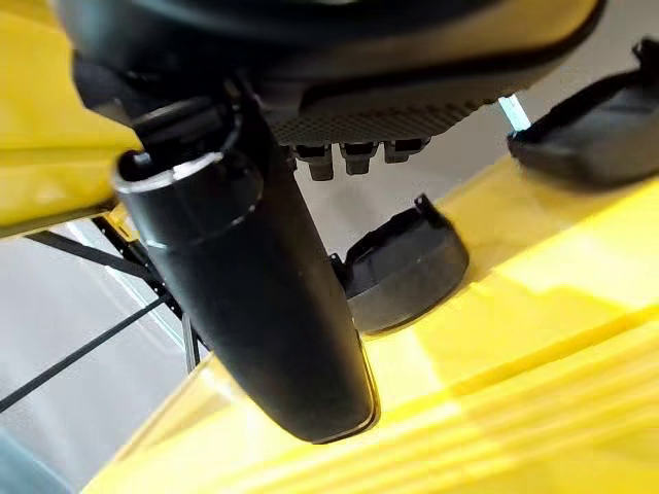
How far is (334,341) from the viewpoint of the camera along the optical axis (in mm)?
65

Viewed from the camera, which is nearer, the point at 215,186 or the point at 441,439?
the point at 215,186

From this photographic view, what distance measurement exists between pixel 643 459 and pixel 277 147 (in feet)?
0.521

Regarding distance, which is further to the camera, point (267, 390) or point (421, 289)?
point (421, 289)

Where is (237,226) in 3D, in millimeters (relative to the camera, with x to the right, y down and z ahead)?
(-14, -5, 49)

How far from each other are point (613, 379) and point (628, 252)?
7.3 centimetres

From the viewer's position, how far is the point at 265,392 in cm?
6.4

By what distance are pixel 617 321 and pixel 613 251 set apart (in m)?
0.052

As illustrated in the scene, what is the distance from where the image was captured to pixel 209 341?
0.197 ft

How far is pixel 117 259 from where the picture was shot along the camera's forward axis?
24.93 inches

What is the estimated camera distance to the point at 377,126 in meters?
0.066

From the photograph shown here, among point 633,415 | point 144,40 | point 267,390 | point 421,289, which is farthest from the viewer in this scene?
point 421,289

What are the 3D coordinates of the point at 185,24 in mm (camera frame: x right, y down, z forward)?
(-19, -31, 42)

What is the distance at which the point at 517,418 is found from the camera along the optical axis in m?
0.126

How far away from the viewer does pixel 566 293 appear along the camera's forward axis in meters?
0.155

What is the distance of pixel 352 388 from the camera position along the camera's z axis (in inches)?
2.80

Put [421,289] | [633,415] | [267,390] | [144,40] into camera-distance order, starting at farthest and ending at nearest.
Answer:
[421,289] > [633,415] > [267,390] > [144,40]

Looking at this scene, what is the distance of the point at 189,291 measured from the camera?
54 millimetres

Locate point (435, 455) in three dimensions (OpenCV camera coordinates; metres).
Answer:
(0.046, 0.086, 0.134)

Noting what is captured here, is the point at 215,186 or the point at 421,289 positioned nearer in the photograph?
the point at 215,186

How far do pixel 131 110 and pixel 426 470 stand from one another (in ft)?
0.528

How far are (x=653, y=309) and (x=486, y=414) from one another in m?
0.080

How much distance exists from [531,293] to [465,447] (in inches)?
3.48
